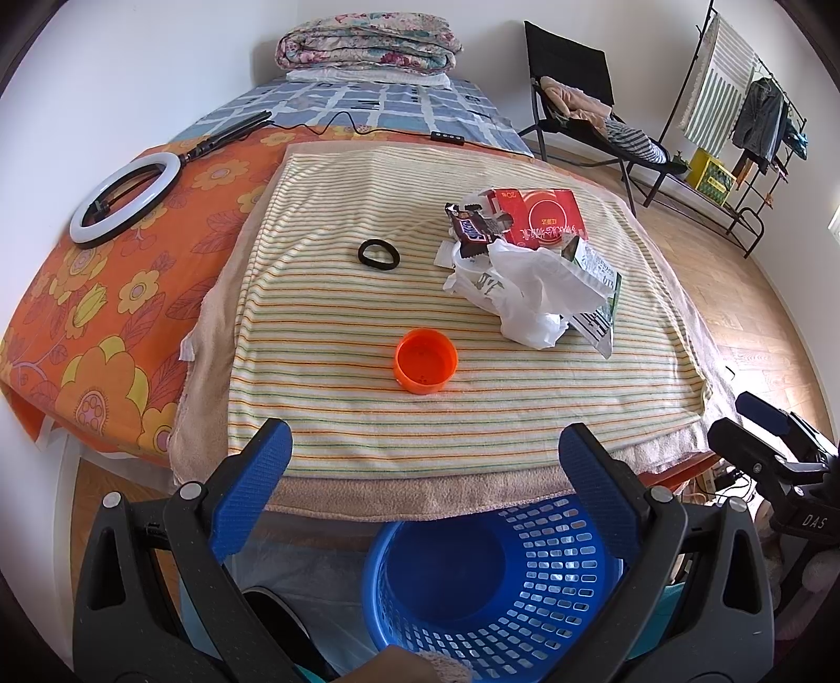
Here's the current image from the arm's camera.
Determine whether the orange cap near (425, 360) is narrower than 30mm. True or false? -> False.
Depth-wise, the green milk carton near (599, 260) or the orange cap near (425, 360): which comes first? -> The orange cap.
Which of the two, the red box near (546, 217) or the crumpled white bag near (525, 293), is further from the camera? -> The red box.
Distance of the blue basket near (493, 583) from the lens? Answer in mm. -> 380mm.
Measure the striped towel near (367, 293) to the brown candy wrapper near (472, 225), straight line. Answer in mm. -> 128mm.
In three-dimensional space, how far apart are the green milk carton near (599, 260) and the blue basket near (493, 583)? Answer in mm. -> 483mm.
